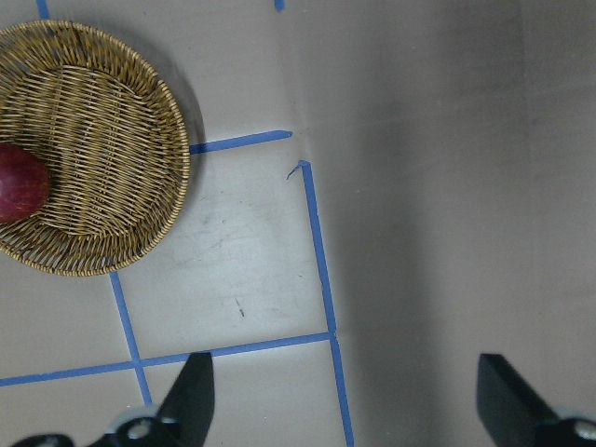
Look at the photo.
I need the actual distance from the spot at (91, 277) to the spot at (499, 96), not the on-screen one. 48.0 centimetres.
Please tell me whether the spot at (152, 74) or the spot at (91, 277) is farther from the camera. The spot at (91, 277).
Quick one: the spot at (300, 117) nearer the lens than the spot at (12, 372)? Return a boolean. True
distance from camera to the spot at (32, 92)? 43.6 centimetres.
Estimate the camera's range to the spot at (265, 334). 50.2 centimetres.
Please compute the straight-line distance between the spot at (12, 372) and the spot at (32, 92). 33.0 centimetres.
Give the depth of the spot at (499, 96) relative to the camera. 44.2 centimetres.
Length of the straight line joining the spot at (152, 74) and the spot at (265, 334)? 30.1 centimetres.
